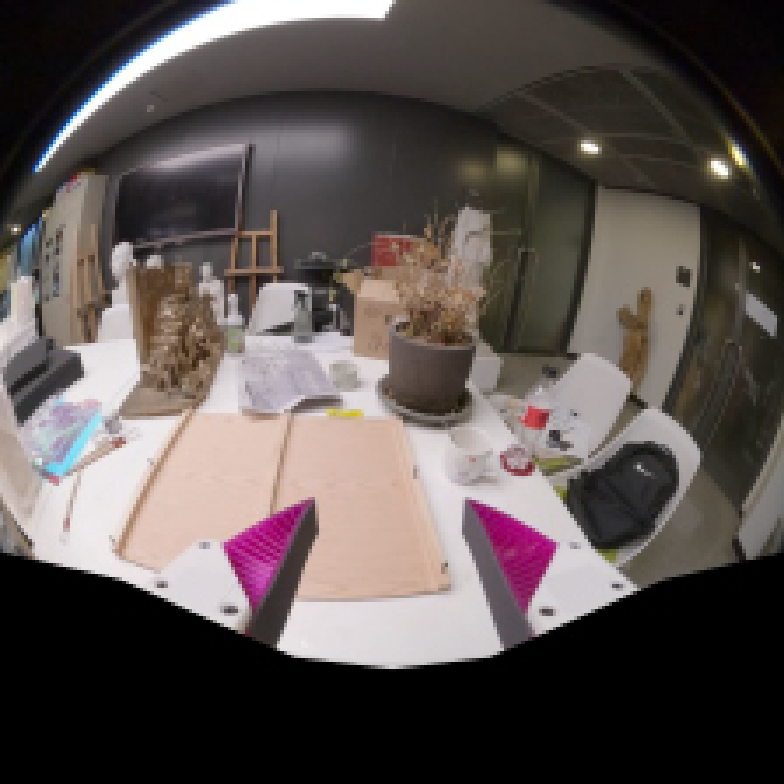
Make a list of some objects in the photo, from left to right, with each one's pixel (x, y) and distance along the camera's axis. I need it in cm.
1. brown sculpture: [180, 344]; 72.9 cm
2. wooden board: [222, 474]; 51.8 cm
3. plastic bottle: [232, 327]; 93.2 cm
4. wooden easel: [274, 271]; 226.5 cm
5. white chair: [274, 306]; 188.6 cm
6. newspaper: [274, 379]; 86.0 cm
7. plastic bottle: [302, 327]; 113.0 cm
8. cardboard box: [376, 306]; 99.8 cm
9. potted dried plant: [432, 348]; 67.6 cm
10. white mug: [467, 453]; 54.1 cm
11. white chair: [596, 390]; 125.1 cm
12. black backpack: [617, 502]; 75.6 cm
13. wooden figure sculpture: [635, 348]; 250.5 cm

